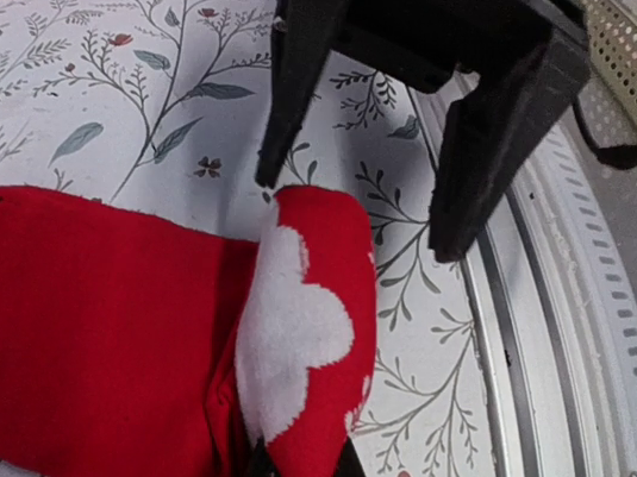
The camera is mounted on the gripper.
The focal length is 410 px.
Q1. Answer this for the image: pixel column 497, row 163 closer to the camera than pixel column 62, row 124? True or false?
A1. True.

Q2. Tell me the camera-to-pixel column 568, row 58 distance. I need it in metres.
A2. Somewhere near 0.098 m.

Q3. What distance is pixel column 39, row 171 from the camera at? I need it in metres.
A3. Depth: 0.125 m.

